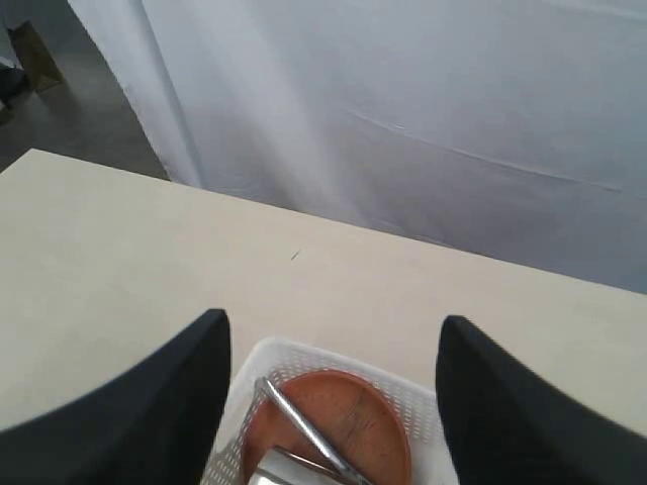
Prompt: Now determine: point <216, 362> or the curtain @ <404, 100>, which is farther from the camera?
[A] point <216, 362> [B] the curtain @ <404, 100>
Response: [B]

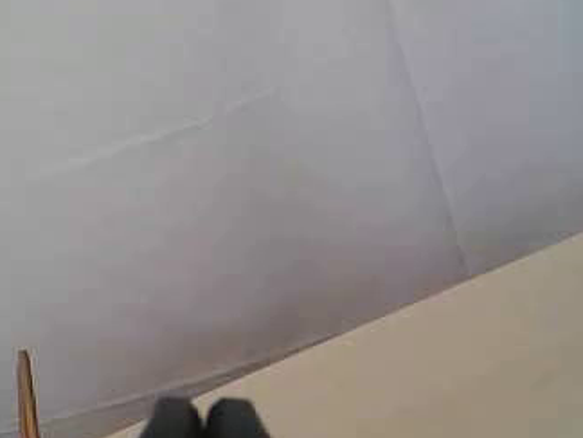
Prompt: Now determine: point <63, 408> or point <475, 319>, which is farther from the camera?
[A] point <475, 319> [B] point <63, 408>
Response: [B]

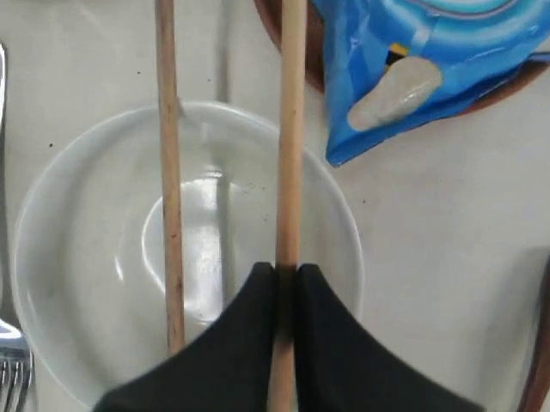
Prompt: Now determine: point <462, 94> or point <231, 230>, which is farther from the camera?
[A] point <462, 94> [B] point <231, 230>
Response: [B]

